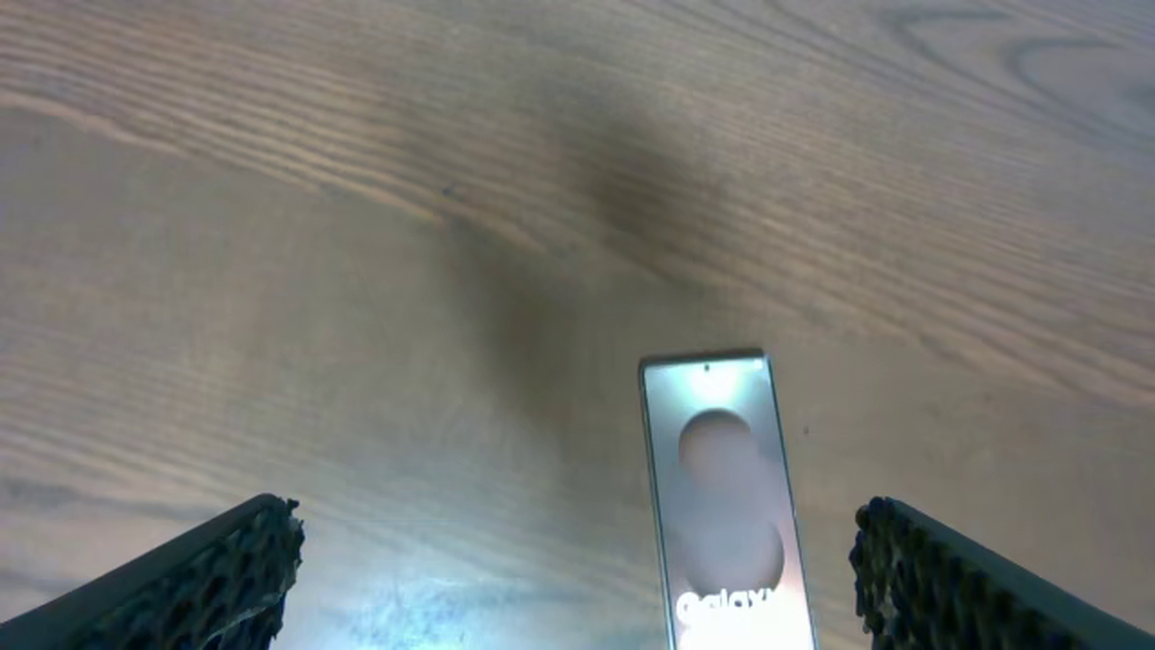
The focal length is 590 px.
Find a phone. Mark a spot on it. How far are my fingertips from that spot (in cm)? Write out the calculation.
Where the fingertips would meet: pixel (576, 533), depth ≈ 9.5 cm
Phone: pixel (719, 477), depth ≈ 32.2 cm
Ahead = object depth - fingertip depth = 32.2 - 9.5 = 22.7 cm
Right of the fingertips ≈ 7.6 cm
Down from the fingertips ≈ 5.0 cm
Straight-line distance = √(ahead² + right² + down²) = √(22.7² + 7.6² + 5.0²) = 24.5 cm
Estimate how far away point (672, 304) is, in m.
0.355
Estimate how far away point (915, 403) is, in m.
0.355
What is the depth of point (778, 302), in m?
0.363
